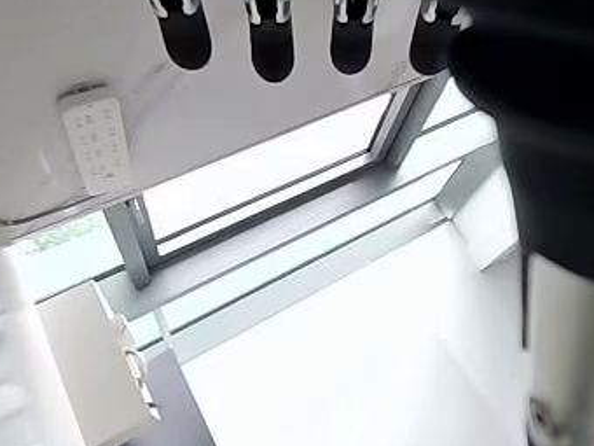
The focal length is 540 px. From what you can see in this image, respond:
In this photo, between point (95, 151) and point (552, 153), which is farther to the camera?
point (95, 151)

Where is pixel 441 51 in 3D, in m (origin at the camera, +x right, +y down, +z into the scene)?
(0.043, -0.052, 0.158)

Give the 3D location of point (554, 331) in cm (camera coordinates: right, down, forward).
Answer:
(3.3, 1.4, 6.9)

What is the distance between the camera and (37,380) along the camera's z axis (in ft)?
2.574

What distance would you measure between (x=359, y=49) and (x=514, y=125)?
0.138 m

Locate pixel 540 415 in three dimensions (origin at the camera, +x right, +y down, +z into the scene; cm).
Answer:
(3.5, 2.7, 7.9)

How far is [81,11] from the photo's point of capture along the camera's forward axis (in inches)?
24.06

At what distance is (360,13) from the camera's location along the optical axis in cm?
16.2

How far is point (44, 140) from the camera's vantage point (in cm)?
76.6

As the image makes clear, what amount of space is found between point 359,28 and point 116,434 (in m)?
0.966

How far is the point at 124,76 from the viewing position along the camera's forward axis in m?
0.732

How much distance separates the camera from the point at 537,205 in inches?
2.36

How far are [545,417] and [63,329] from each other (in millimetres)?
1043

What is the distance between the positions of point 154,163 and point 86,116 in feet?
0.713

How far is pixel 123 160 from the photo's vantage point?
2.790 ft

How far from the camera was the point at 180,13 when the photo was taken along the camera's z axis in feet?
0.530

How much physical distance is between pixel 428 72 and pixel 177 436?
1364 mm

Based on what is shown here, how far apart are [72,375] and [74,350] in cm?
4.0

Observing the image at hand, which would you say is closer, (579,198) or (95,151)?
(579,198)

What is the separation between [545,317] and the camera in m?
0.070
